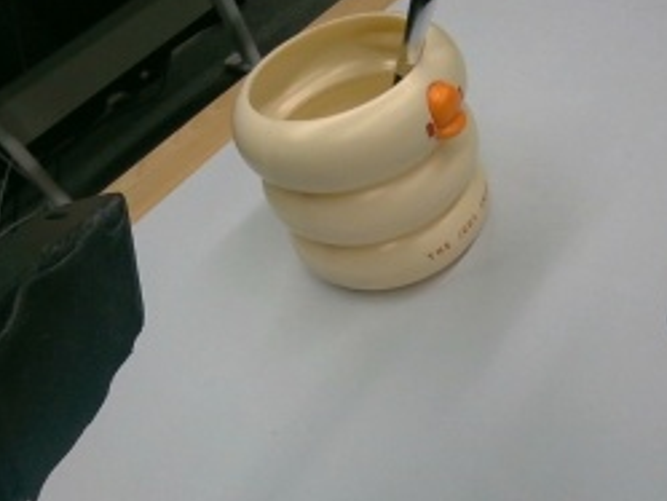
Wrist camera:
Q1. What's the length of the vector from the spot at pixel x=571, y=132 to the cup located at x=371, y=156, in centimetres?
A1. 15.4

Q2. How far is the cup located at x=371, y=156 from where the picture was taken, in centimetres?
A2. 22.0

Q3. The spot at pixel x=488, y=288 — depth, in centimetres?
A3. 26.4

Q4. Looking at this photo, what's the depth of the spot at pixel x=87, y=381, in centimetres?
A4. 8.0

